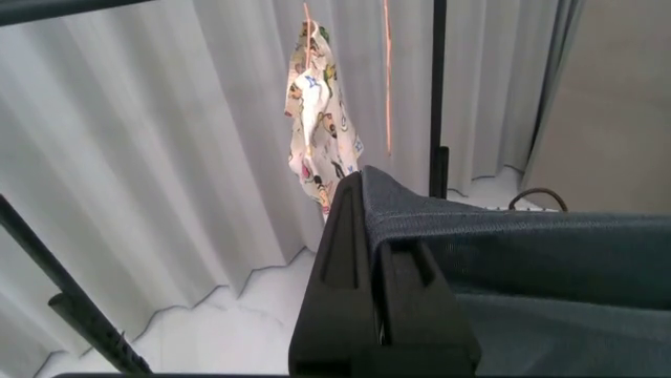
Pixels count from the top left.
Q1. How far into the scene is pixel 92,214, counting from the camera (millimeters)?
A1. 1109 millimeters

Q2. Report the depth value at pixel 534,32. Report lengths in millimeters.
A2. 1491 millimeters

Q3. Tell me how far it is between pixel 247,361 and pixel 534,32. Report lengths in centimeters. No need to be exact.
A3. 177 centimeters

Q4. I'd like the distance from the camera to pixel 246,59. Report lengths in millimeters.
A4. 1074 millimeters

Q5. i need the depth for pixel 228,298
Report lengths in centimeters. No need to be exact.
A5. 142 centimeters

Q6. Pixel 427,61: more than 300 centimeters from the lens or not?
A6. nope

